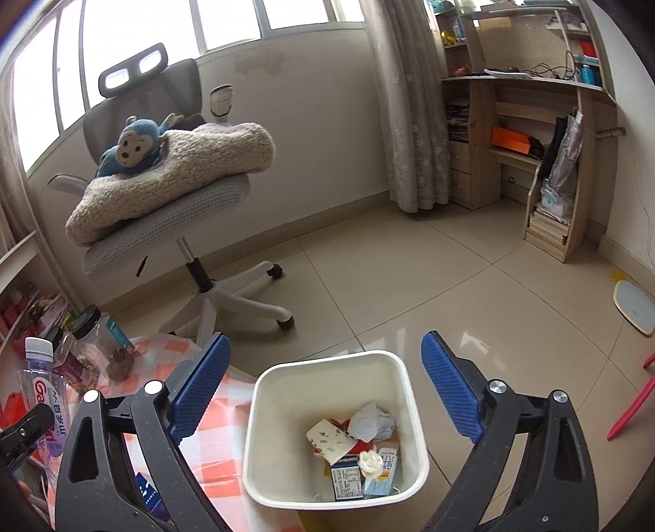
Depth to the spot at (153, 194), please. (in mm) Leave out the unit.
404

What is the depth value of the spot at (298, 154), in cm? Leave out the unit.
115.3

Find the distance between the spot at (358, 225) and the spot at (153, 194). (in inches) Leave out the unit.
40.2

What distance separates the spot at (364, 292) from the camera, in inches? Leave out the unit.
34.2

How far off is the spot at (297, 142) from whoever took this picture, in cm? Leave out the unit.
112.0

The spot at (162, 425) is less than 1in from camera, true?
No.

